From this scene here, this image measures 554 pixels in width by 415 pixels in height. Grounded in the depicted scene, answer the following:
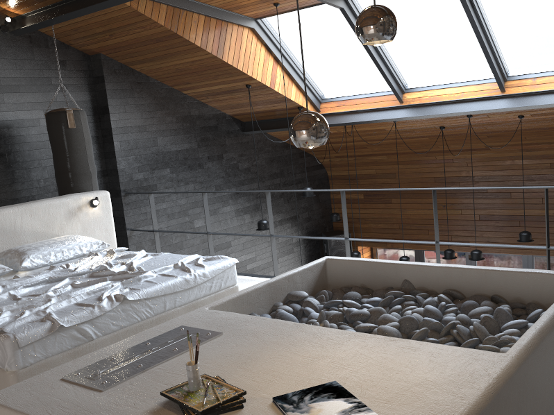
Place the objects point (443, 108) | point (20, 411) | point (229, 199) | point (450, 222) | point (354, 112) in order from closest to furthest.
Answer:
point (20, 411) → point (443, 108) → point (354, 112) → point (229, 199) → point (450, 222)

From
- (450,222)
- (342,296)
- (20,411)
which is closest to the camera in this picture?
(20,411)

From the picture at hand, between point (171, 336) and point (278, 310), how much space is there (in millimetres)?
944

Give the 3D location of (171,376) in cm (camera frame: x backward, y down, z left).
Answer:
(-259, 71, 44)

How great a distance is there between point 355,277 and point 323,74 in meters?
4.55

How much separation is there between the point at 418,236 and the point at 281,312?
23.3 feet

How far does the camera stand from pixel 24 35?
7023 millimetres

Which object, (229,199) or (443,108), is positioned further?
(229,199)

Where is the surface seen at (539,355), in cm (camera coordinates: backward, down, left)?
(-258, 63, -112)

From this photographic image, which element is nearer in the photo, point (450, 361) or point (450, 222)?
point (450, 361)

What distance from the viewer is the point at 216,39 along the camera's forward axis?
7.15 meters

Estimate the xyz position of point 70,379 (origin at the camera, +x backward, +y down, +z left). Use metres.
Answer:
(-2.67, 0.74, 0.89)

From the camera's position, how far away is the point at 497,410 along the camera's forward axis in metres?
2.16

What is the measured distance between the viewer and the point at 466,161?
961cm

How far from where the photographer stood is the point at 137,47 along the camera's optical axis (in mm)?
7237

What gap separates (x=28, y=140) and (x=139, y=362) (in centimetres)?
501

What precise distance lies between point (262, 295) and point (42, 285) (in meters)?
1.58

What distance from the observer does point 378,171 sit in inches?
421

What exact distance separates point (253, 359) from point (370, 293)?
1724mm

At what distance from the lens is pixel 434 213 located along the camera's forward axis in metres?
5.28

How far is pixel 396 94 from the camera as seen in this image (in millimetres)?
7787

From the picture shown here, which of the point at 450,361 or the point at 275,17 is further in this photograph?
the point at 275,17

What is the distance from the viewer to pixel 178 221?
28.0 feet
